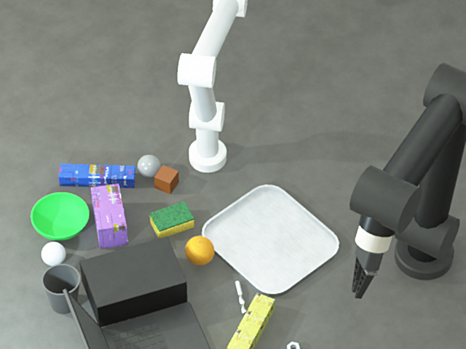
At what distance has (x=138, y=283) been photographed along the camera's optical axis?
415.5cm

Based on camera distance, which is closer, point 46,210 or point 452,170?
point 452,170

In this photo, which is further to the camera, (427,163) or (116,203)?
(116,203)

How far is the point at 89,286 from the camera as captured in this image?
415.0 cm

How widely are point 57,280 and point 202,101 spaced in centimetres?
53.8

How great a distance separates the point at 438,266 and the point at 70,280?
0.864m

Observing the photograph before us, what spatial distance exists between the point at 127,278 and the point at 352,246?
55.9 centimetres

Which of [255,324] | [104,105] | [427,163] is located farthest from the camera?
[104,105]

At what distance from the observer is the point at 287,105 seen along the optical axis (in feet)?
15.144

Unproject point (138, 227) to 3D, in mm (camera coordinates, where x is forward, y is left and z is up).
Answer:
(4362, 228, -130)

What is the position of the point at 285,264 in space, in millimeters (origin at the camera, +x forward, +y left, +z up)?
(4286, -126, -214)

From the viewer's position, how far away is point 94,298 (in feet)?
13.541

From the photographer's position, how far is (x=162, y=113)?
4.600 metres

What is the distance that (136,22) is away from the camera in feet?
15.773

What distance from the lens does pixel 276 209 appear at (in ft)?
14.416

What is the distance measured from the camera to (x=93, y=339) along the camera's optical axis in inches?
157.46

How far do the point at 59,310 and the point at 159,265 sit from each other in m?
0.257
